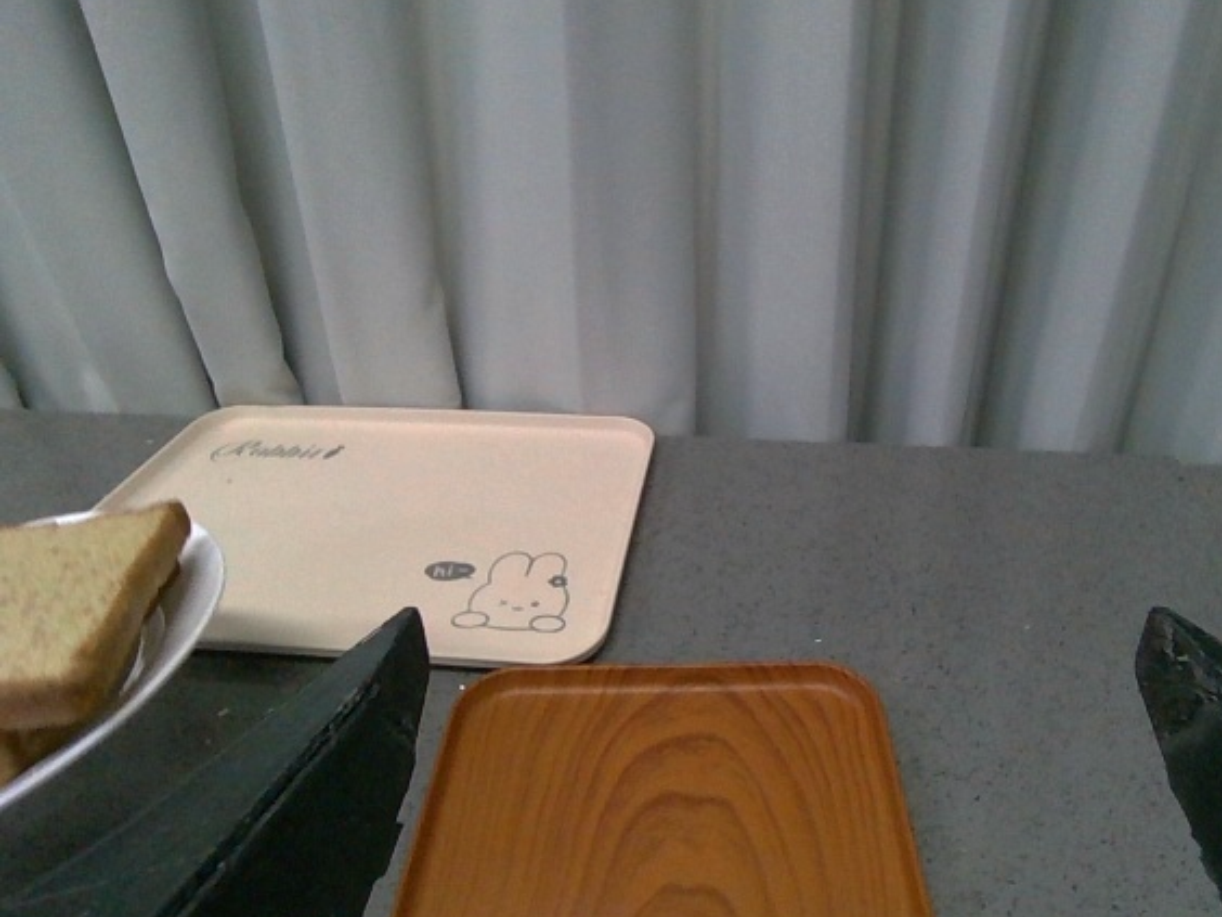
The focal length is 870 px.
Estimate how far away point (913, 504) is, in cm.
61.4
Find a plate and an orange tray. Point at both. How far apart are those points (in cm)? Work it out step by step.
Plate: at (170, 631), depth ≈ 37.6 cm
Orange tray: at (633, 805), depth ≈ 39.9 cm
Difference across the image ≈ 22.0 cm
Depth difference = 39.9 - 37.6 = 2.3 cm
Total distance = √(difference across the image² + depth difference²) = √(22.0² + 2.3²) = 22.1 cm
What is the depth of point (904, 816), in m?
0.385
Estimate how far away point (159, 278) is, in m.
0.649
